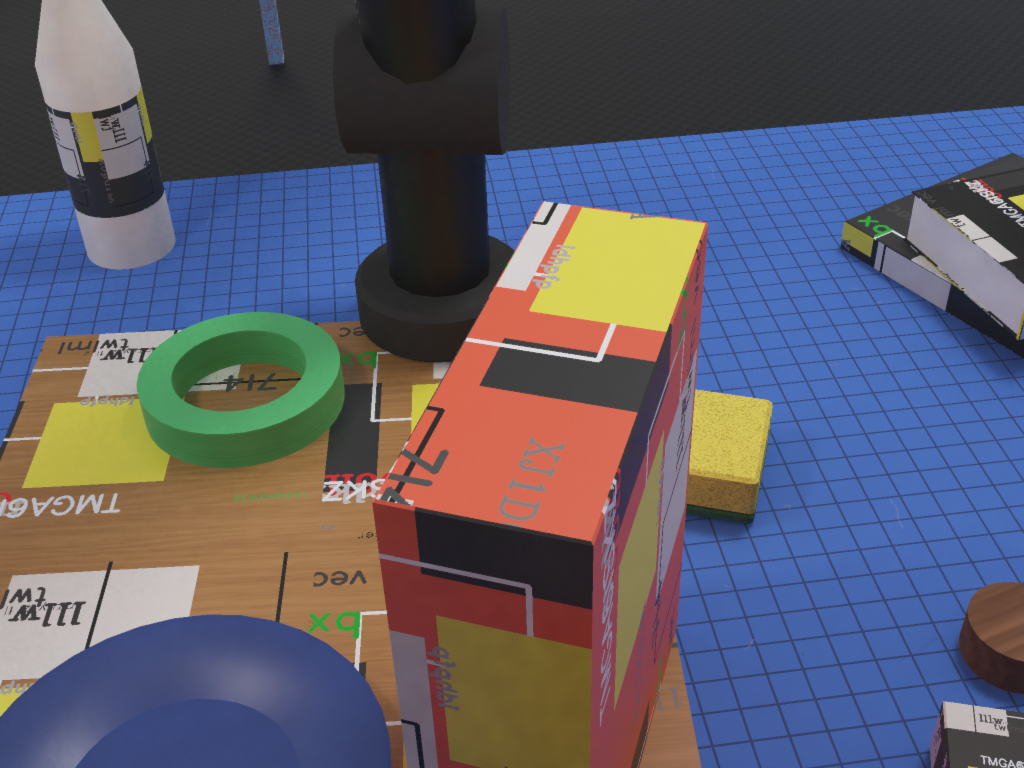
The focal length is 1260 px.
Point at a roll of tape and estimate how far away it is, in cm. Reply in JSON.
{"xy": [248, 427], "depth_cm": 67.3}
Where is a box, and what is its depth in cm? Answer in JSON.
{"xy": [549, 503], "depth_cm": 33.9}
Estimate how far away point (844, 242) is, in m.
0.840
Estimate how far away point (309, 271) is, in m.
0.842
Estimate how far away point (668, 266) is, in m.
0.430
